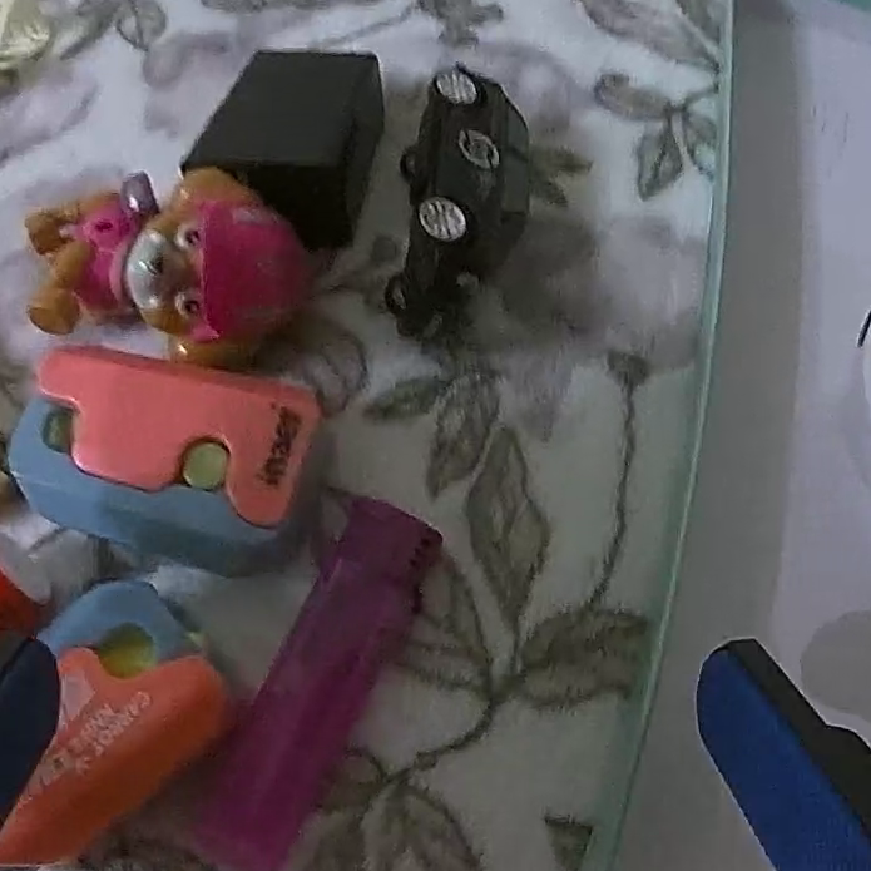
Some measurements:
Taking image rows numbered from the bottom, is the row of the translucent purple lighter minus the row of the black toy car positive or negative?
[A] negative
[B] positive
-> [A] negative
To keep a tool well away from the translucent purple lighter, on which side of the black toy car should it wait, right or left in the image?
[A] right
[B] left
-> [A] right
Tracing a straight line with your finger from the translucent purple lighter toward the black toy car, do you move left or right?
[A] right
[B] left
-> [A] right
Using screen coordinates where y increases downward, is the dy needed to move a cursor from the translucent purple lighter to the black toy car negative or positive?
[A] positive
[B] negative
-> [B] negative
